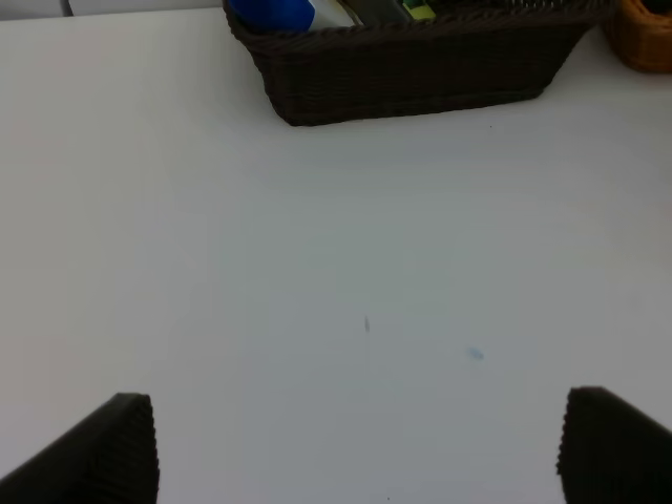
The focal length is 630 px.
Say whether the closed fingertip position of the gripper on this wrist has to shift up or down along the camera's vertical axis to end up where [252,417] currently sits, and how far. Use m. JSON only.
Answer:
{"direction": "down", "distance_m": 0.068}

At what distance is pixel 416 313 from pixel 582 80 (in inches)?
11.94

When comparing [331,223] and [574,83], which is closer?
[331,223]

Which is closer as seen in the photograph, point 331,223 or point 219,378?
point 219,378

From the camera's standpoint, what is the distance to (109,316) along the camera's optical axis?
0.427 metres

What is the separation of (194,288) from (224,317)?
3.2cm

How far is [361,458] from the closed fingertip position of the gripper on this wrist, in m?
0.268

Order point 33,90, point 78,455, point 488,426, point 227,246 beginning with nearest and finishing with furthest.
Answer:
point 78,455
point 488,426
point 227,246
point 33,90

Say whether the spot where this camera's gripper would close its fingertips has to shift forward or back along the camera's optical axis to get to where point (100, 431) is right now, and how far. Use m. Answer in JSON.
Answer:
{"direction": "back", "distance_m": 0.022}

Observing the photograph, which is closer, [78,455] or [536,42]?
[78,455]

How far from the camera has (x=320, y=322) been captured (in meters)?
0.429

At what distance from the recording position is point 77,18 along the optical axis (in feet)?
2.029

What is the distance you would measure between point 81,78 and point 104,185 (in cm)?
13.4

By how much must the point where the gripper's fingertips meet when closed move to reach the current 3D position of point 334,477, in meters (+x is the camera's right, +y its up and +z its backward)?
(-0.008, -0.097, -0.245)

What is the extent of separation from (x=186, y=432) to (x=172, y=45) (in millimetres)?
377

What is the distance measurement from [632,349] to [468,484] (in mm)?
149

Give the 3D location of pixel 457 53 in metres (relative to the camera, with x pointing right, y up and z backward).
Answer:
(0.089, 0.156, -0.493)

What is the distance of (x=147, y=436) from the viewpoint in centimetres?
11.8

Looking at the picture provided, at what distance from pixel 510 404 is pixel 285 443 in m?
0.142

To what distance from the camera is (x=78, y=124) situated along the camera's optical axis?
0.533 m

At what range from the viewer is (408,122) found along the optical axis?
54.8 cm

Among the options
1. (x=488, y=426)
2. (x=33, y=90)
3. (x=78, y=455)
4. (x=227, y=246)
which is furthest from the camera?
(x=33, y=90)

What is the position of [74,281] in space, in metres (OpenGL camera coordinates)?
(-0.184, -0.018, -0.442)

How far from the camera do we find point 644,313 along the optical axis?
0.442m

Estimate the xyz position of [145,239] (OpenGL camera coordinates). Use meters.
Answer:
(-0.143, 0.012, -0.465)

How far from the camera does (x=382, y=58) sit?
48.3cm

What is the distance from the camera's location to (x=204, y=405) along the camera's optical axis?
1.286ft
